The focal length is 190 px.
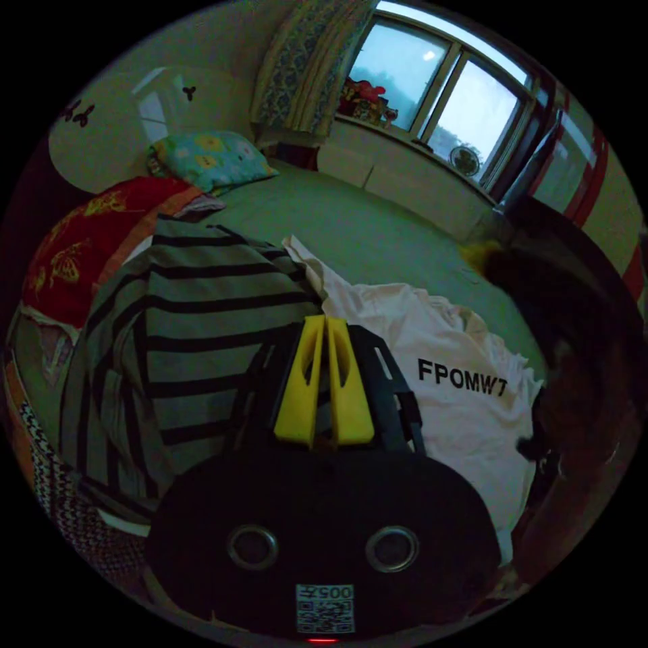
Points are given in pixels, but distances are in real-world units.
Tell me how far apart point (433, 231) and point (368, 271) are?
1406 mm

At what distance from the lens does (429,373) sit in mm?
499

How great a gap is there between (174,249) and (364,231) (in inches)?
36.58

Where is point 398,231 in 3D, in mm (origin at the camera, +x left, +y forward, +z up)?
(-485, 1124, 664)

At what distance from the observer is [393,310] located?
56.6 centimetres

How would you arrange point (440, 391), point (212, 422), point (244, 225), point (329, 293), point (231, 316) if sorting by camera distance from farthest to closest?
1. point (244, 225)
2. point (440, 391)
3. point (329, 293)
4. point (231, 316)
5. point (212, 422)

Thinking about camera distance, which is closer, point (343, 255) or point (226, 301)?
point (226, 301)

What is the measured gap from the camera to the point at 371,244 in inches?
33.52

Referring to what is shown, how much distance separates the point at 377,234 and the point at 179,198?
990 mm

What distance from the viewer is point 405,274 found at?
78.7cm

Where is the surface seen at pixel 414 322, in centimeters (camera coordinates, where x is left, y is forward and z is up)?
(-28.6, 58.0, 2.4)

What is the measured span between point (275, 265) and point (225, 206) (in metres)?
0.744

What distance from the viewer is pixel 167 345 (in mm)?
184

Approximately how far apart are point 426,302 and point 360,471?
2.443 ft

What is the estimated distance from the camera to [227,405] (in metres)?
0.204

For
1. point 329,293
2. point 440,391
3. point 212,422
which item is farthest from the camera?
point 440,391

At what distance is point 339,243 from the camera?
76.7 cm

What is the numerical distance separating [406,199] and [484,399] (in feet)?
6.731

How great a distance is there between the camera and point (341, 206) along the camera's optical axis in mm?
1072

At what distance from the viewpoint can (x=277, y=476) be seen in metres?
0.045

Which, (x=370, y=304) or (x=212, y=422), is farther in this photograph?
(x=370, y=304)

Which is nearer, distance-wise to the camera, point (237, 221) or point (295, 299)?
point (295, 299)

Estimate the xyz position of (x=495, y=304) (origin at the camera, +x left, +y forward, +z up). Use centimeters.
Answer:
(-126.2, 106.6, 19.0)
